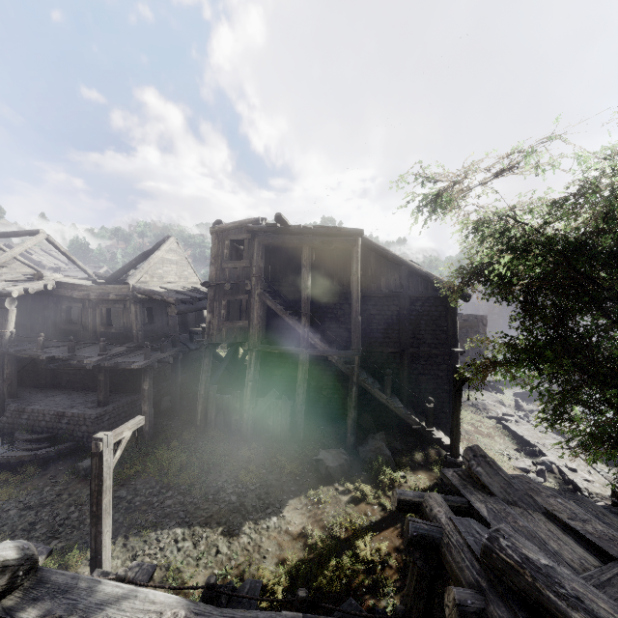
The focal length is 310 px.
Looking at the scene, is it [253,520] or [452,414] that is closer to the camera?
[253,520]

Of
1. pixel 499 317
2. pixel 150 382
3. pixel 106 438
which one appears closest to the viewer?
pixel 106 438

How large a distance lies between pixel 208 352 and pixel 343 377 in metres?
6.87

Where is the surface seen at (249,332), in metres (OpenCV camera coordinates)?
(-2.75, 1.10, 14.32)

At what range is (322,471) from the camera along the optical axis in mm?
12102

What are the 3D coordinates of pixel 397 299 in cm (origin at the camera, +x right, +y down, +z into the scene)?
(456, -47, 1596)

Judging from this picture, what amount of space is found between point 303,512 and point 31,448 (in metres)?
11.5

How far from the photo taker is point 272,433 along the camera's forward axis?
14.2 metres

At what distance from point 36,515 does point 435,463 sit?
47.5 feet

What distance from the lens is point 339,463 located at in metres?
12.3

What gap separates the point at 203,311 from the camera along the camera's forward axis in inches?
959

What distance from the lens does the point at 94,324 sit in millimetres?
16281

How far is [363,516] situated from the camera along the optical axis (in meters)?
10.3

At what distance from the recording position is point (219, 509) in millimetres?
10469

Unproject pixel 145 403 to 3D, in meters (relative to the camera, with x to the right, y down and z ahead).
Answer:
(-7.16, 4.12, 13.52)

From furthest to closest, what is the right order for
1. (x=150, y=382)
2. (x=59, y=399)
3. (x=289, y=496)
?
(x=59, y=399) → (x=150, y=382) → (x=289, y=496)

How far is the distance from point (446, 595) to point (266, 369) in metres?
13.8

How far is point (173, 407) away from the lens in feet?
52.3

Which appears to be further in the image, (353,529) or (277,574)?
(353,529)

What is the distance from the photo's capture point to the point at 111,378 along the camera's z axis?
16281 millimetres

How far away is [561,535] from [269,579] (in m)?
7.31

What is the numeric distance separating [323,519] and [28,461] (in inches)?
454

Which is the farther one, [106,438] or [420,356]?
[420,356]
